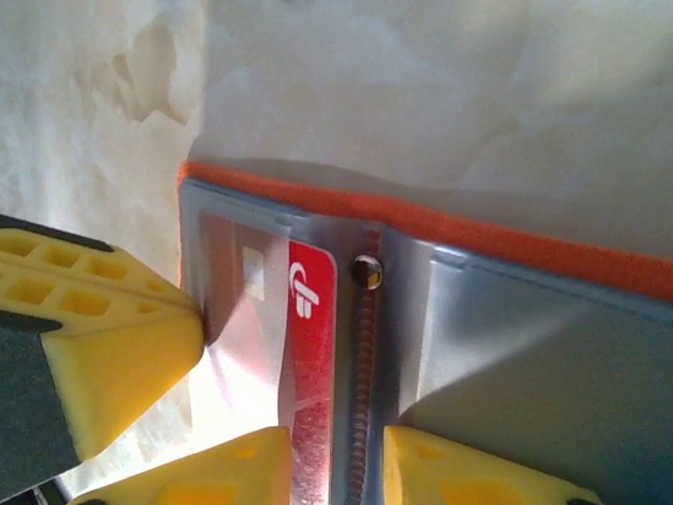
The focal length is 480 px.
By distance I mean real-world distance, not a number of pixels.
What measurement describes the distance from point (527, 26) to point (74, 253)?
121 millimetres

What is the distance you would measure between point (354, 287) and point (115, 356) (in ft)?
0.19

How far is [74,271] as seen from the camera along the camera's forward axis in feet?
0.40

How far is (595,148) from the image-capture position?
2.55 inches

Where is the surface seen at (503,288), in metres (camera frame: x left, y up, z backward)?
(-0.025, -0.005, -0.071)

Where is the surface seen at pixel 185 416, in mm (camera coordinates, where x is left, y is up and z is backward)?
(54, -59, -172)

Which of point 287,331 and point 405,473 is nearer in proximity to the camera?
point 405,473

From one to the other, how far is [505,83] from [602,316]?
3.6cm

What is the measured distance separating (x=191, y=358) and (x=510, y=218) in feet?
0.29

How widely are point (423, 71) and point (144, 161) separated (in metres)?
0.11

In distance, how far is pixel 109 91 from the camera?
0.537ft

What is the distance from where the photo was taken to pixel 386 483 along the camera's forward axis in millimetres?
90

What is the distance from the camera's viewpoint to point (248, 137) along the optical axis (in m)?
0.12

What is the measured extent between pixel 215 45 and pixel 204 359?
0.08 meters

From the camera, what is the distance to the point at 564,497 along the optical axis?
6.4cm

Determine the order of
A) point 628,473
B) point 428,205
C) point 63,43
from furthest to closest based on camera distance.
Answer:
point 63,43, point 428,205, point 628,473

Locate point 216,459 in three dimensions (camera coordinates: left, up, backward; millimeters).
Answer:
(19, -33, -75)

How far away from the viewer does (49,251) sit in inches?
4.99

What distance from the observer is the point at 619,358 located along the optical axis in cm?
6.2

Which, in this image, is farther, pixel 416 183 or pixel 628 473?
pixel 416 183

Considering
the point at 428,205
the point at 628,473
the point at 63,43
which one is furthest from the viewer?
the point at 63,43

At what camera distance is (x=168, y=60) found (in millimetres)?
134

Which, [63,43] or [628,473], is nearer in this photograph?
[628,473]
